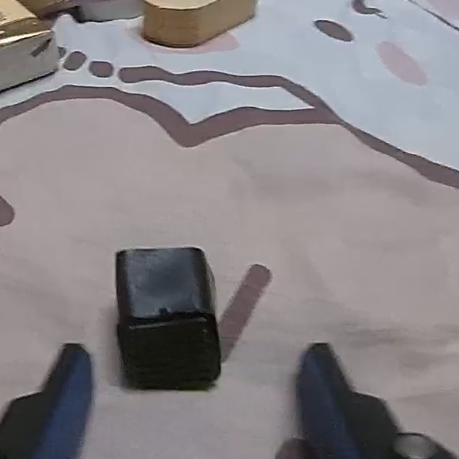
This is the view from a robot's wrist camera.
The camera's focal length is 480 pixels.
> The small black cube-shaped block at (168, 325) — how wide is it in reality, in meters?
About 0.023m
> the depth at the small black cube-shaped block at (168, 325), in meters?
About 0.109m
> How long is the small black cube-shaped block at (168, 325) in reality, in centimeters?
About 3.6cm
